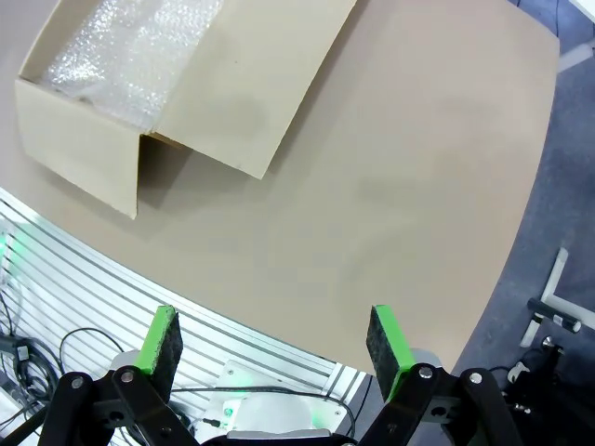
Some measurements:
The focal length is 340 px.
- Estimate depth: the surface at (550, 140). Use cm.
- 119.7 centimetres
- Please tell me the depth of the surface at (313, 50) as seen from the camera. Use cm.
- 34.0 centimetres
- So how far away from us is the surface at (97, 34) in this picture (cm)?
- 37.8 centimetres
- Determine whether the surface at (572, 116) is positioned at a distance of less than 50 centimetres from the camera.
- nope
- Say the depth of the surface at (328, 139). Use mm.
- 390 millimetres
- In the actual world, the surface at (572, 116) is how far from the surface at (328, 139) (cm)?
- 159.4 centimetres
